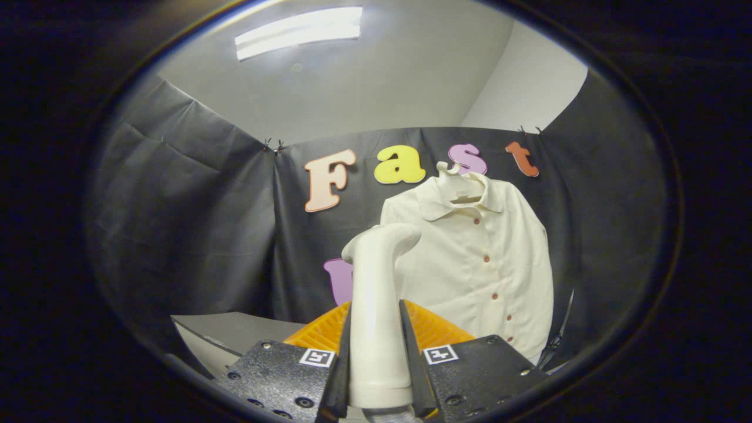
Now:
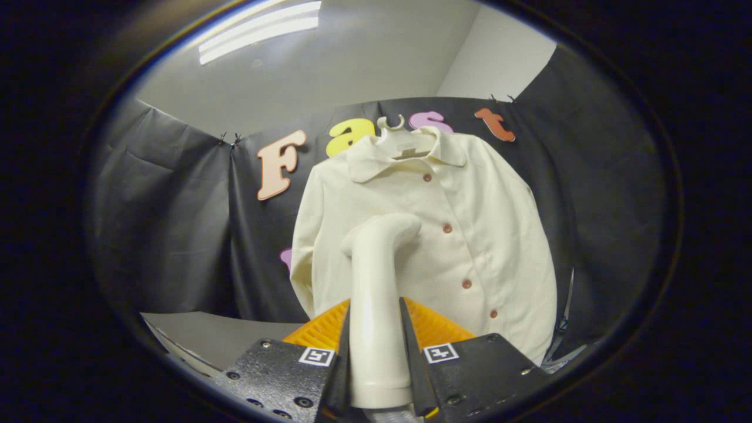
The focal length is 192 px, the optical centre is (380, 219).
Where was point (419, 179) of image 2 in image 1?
[471, 222]
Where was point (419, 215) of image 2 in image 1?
[468, 249]
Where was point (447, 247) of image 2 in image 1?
[485, 271]
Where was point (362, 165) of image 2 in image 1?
[431, 207]
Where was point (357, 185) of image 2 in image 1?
[426, 223]
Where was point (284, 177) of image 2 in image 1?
[334, 194]
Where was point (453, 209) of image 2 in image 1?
[492, 245]
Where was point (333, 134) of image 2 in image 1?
[381, 158]
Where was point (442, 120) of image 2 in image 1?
[477, 153]
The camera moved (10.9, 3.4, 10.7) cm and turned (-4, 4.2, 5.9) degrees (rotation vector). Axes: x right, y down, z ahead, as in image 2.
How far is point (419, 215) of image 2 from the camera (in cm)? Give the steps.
In image 1: (468, 249)
Lens distortion: too large to triangulate
Depth ≈ 28.9 cm
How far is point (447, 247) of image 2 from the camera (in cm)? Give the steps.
In image 1: (485, 271)
Lens distortion: too large to triangulate
Depth ≈ 27.0 cm
